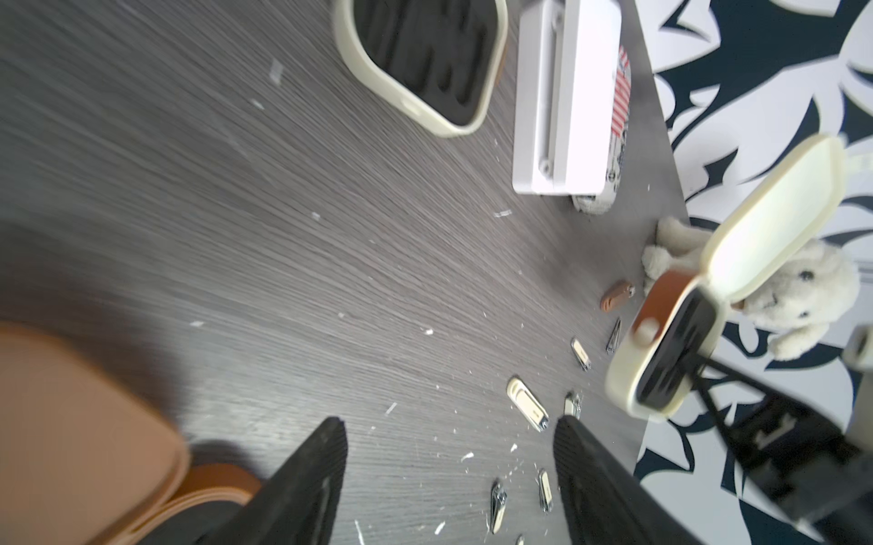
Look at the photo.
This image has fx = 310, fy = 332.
Give the straight-line distance between the lid at (780, 216) and the tool tip. Measure in mm. No need to be exact.
roughly 293 mm
